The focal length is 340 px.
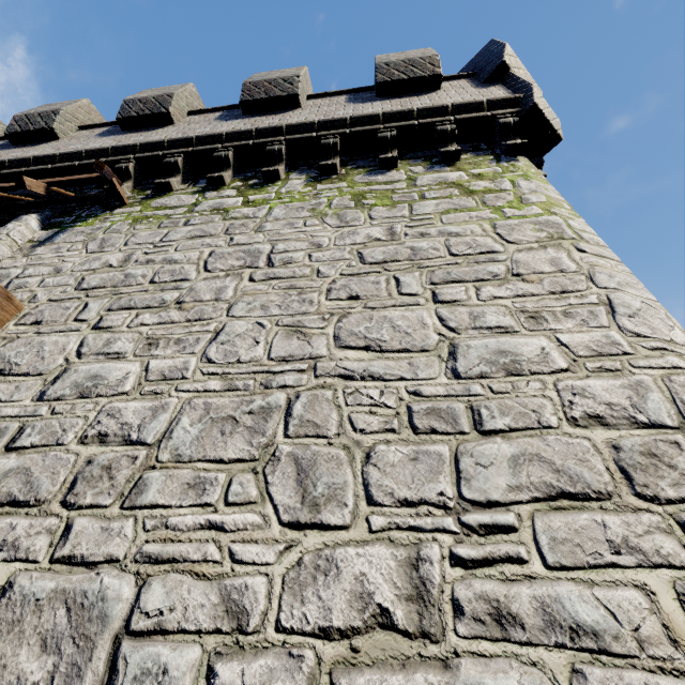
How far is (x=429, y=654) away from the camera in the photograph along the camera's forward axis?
155 cm

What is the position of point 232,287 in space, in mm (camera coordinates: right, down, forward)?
(-1218, -612, 3803)

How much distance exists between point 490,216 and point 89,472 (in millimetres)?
4713

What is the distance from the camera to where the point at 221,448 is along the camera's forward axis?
7.89 feet

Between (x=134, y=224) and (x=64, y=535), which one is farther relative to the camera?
(x=134, y=224)

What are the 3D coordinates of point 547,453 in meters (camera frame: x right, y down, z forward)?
(1.26, 0.68, 2.11)

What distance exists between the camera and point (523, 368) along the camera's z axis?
101 inches

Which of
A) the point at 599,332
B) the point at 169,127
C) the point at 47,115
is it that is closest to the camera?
the point at 599,332

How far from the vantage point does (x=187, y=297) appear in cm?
378

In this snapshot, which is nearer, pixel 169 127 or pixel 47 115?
pixel 169 127

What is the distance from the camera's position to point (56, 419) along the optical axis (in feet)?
9.11

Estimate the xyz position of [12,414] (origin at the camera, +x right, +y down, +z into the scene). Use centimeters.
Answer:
(-276, 60, 287)

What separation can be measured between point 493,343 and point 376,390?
105 cm

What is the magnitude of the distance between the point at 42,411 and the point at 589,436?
4.11 m

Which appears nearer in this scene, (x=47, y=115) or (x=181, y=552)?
(x=181, y=552)

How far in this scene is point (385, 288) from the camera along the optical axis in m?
3.46

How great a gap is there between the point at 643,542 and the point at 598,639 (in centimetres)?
55

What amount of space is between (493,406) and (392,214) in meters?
3.08

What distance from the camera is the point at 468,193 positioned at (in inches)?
186

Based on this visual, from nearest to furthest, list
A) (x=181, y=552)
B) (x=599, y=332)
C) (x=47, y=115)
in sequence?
(x=181, y=552) → (x=599, y=332) → (x=47, y=115)

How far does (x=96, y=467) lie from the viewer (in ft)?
7.95

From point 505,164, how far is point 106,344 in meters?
5.87

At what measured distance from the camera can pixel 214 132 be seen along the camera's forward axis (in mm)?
6938
